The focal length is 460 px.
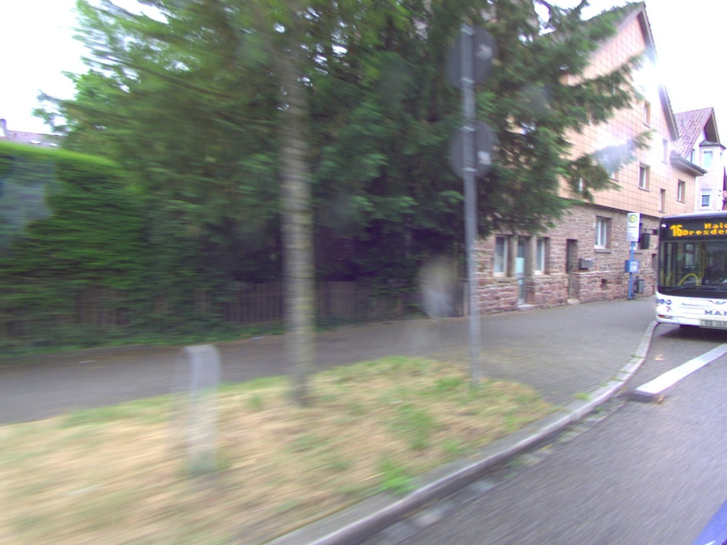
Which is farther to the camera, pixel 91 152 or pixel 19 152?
pixel 91 152

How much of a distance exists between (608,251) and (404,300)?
11.9m

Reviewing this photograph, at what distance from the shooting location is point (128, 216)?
669 cm

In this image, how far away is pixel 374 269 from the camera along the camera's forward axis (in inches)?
399

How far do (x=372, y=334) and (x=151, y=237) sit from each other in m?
3.77

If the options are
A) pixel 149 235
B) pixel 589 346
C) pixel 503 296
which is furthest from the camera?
pixel 503 296

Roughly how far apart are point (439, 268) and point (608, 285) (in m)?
9.41

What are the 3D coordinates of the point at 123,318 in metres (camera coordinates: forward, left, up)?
(6.71, 3.45, -0.63)

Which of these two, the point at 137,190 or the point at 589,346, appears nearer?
the point at 137,190

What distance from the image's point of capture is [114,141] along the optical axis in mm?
6604

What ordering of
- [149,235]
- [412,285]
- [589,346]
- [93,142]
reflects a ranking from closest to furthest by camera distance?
[93,142]
[149,235]
[589,346]
[412,285]

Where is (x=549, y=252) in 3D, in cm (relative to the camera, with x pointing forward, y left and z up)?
(1459, -606, 62)

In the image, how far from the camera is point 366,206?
6.66 meters

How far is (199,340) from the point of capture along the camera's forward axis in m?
6.72

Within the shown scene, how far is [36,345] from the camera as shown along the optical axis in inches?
220

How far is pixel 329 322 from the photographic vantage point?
838 centimetres

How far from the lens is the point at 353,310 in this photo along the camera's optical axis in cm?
890

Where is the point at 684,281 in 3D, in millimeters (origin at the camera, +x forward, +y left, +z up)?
(10758, -7783, -215)

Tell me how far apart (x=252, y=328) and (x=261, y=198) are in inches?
91.9

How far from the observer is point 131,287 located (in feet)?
20.4

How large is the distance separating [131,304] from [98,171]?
1.70m

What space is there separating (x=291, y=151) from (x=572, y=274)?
14.7m

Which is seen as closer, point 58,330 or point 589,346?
point 58,330
